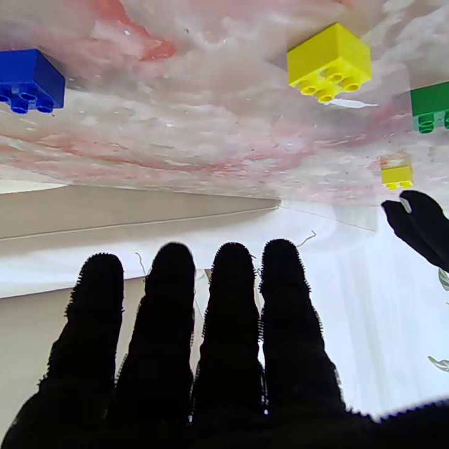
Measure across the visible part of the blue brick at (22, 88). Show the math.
Real size ≈ 3.7 cm
Edges: (21, 50), (23, 113)
Apparent size = √((23 − 21)² + (113 − 50)²) = 63 px
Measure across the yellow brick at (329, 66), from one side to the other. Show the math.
Real size ≈ 3.4 cm
Edges: (312, 37), (345, 92)
Apparent size = √((345 − 312)² + (92 − 37)²) = 64 px
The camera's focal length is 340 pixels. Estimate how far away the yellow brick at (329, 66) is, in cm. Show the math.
Distance = focal length × real size / apparent size = 340 × 3.4 / 64 = 18.1 cm
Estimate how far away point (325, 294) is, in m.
0.68
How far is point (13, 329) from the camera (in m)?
0.43
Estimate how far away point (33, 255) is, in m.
0.45
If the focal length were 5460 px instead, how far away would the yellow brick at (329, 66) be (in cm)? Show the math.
Distance = focal length × real size / apparent size = 5460 × 3.4 / 64 = 290.1 cm
